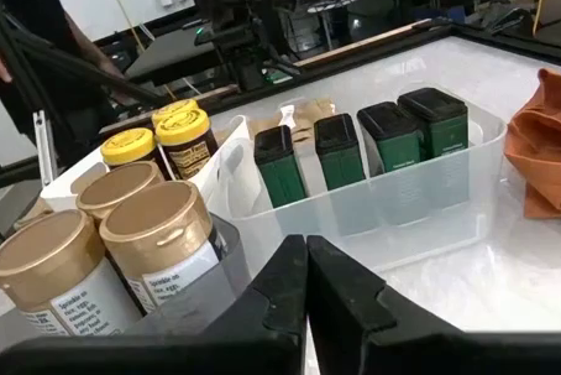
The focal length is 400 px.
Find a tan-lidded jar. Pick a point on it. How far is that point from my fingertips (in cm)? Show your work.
Where the fingertips would meet: pixel (308, 253), depth: about 10.9 cm
Tan-lidded jar: pixel (162, 241), depth: about 20.5 cm
Ahead = object depth - fingertip depth = 20.5 - 10.9 = 9.6 cm
Right of the fingertips: about -6.5 cm
Down from the fingertips: about 1.1 cm
Straight-line distance = sqrt(ahead^2 + right^2 + down^2) = sqrt(9.6^2 + (-6.5)^2 + 1.1^2) = 11.6 cm
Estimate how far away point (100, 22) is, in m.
3.15
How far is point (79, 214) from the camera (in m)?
0.24
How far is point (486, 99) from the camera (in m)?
0.47
